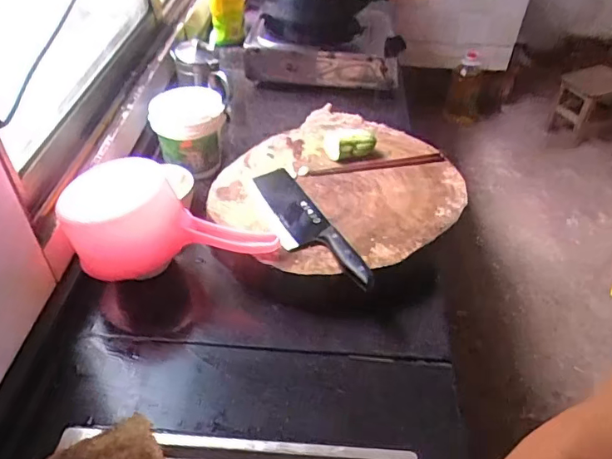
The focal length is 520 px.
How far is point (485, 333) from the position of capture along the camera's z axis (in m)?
1.58

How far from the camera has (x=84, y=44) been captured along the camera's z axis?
3.817 feet

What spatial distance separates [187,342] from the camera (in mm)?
721

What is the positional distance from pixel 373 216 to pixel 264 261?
0.616ft

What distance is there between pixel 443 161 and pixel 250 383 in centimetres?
50.4

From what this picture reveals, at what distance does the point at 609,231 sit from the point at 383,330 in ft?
5.13

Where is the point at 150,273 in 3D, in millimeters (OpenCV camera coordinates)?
(-219, 63, 735)

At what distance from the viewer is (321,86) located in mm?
1199

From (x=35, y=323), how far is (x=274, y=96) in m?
0.73

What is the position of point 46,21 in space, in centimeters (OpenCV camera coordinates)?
(-65.9, -53.0, 132.6)

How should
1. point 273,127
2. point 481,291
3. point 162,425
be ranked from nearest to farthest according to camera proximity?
1. point 162,425
2. point 273,127
3. point 481,291

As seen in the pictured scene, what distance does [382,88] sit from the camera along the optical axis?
4.071 ft

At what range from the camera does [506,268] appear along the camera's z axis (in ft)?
5.78

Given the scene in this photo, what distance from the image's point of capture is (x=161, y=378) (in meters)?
0.68

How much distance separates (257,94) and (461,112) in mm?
1189

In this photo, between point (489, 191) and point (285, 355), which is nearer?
point (285, 355)

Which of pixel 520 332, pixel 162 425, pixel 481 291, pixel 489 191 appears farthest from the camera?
pixel 489 191

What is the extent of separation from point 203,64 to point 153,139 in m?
0.19

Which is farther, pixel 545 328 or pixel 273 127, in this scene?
pixel 545 328

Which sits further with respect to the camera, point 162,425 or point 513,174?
point 513,174

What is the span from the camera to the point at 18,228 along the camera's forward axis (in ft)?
2.08

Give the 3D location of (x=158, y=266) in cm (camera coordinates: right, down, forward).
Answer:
(-20.7, 5.2, 72.8)

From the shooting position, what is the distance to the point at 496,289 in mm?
1700
